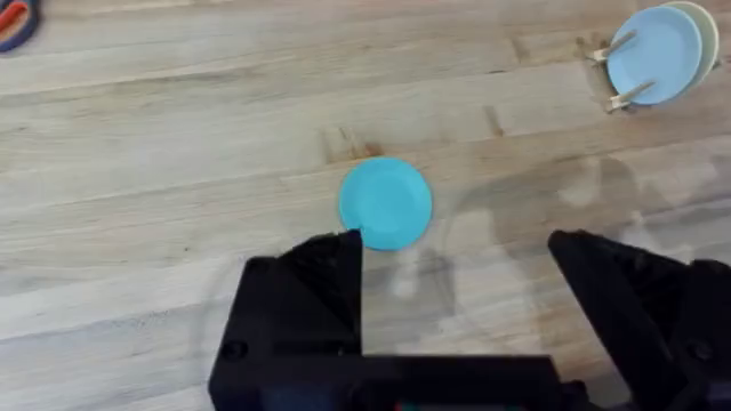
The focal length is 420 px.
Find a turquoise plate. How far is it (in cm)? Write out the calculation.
Pixel: (387, 203)
Edges: (338, 203), (431, 203)
Size in pixels = 431 - 338 = 93 px
Actual size ≈ 11.5 cm
Distance = focal length · actual size / size in pixels = 420 · 11.5 / 93 = 51.9 cm
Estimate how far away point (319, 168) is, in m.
0.514
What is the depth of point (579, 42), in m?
0.581
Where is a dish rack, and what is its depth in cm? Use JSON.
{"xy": [620, 102], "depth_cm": 55.6}
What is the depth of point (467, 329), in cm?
50.8
